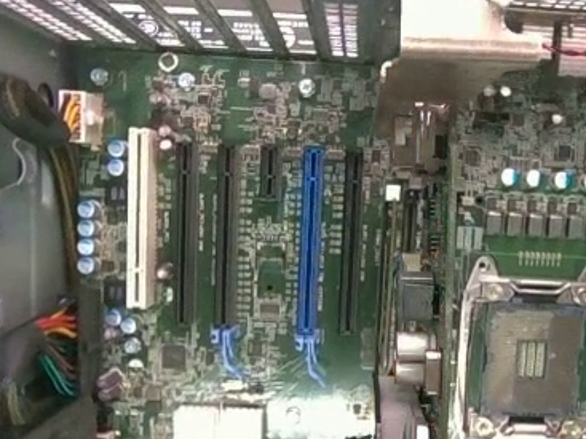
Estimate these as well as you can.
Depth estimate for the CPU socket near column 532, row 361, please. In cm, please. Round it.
~30 cm
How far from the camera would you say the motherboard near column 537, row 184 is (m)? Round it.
~0.30 m
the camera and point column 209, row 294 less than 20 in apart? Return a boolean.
true
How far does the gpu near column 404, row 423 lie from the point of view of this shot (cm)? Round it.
~13 cm
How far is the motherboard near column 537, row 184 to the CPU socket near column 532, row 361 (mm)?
~90 mm
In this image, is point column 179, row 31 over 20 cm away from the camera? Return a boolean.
true
